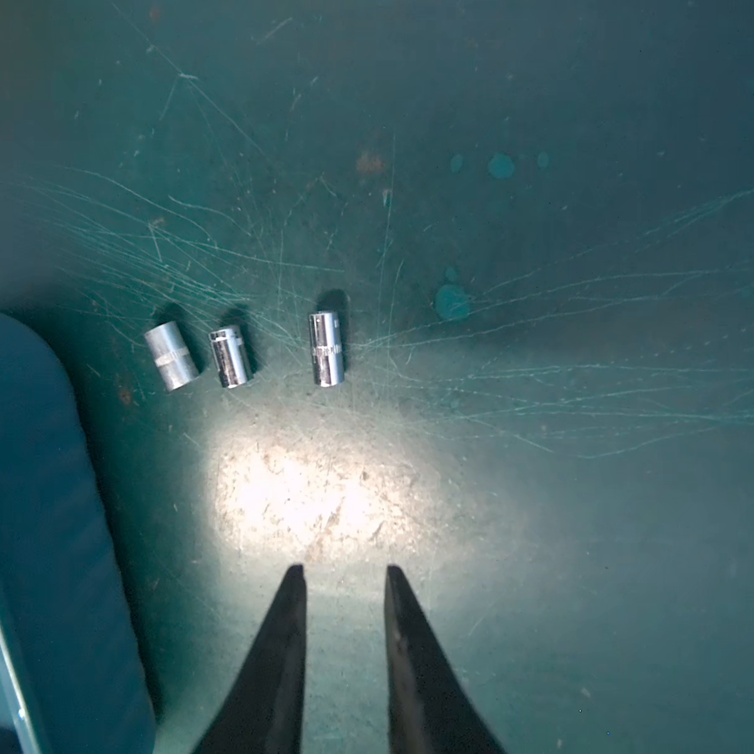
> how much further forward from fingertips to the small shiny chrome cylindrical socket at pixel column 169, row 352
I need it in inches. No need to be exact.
3 inches
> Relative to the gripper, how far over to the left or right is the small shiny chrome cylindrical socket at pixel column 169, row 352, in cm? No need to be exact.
left 6 centimetres
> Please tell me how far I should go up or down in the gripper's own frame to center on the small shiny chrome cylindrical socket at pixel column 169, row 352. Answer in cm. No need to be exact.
up 2 centimetres
